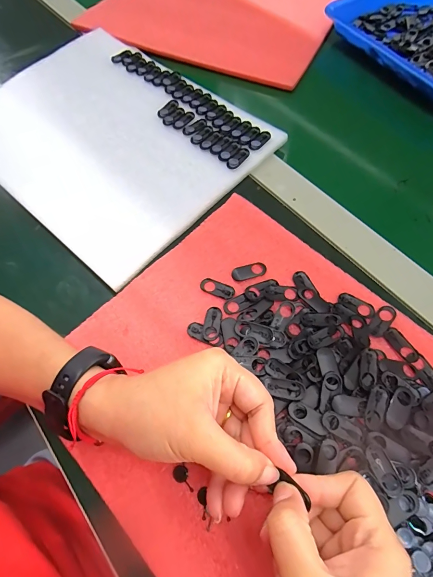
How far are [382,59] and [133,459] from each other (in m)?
0.550

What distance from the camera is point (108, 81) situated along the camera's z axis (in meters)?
0.440

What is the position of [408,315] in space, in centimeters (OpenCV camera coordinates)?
(16.4, 2.3, 28.8)

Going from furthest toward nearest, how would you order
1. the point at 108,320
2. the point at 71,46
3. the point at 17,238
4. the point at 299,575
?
the point at 71,46 → the point at 17,238 → the point at 108,320 → the point at 299,575

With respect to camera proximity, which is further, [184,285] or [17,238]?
[17,238]

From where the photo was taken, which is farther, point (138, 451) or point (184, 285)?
point (184, 285)

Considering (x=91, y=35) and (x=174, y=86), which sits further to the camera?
(x=91, y=35)

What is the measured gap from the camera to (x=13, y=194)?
1.222ft

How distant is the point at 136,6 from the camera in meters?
0.553

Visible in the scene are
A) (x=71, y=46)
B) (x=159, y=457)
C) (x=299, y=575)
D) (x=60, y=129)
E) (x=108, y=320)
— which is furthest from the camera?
(x=71, y=46)

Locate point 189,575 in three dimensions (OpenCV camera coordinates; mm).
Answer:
(-17, 184, 217)

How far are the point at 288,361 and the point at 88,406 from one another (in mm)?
150

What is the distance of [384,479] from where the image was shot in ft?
0.748

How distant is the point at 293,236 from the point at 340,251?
0.155ft

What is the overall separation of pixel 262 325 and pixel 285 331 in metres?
0.021

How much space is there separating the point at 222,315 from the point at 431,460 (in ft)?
0.597

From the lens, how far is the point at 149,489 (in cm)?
24.0

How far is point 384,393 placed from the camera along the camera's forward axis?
0.249 m

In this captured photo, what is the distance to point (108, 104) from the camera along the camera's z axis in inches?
16.66

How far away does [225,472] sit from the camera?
0.180 meters

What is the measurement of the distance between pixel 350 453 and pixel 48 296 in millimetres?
290

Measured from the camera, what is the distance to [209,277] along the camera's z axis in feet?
1.015

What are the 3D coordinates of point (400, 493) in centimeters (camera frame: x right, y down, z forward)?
(12.2, 13.6, 22.5)
